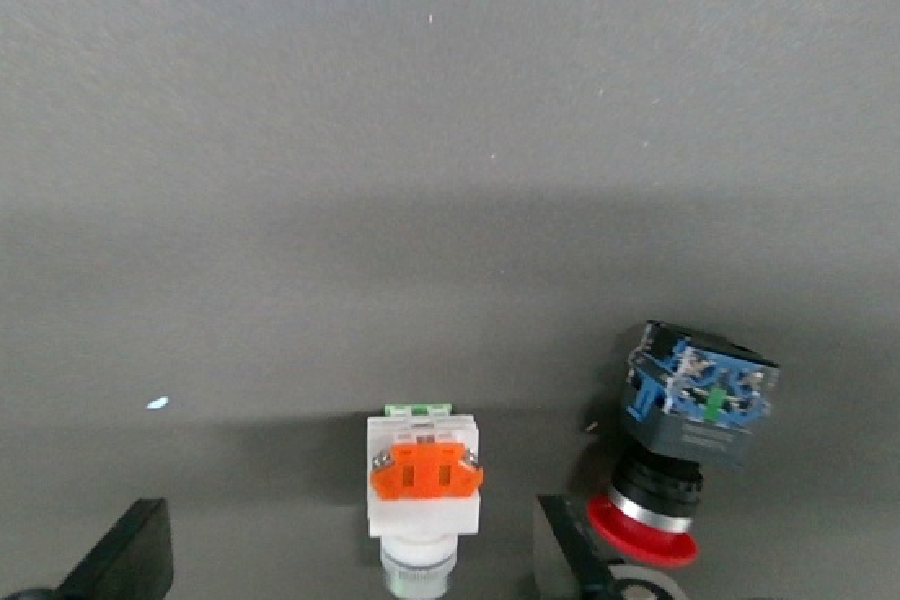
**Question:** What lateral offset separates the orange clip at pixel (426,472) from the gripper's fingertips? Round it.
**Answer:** 0.02 meters right.

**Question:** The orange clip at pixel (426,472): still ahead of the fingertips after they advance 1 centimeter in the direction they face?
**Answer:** Yes.

